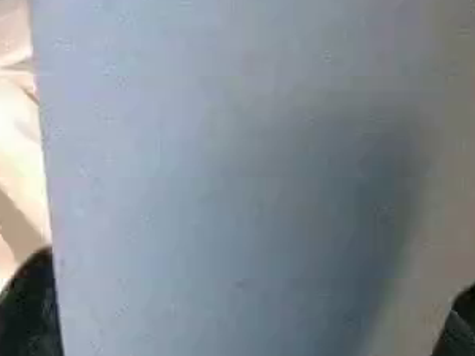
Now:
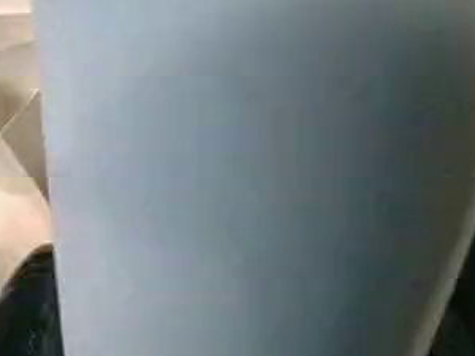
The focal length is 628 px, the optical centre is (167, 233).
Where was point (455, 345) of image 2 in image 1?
on the gripper
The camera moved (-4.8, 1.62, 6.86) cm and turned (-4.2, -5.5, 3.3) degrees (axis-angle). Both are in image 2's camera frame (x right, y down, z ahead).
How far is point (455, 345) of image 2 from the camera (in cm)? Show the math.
Match in image 1: it moves with the camera, so can't triangulate
Depth by eye ≈ 7.5 cm
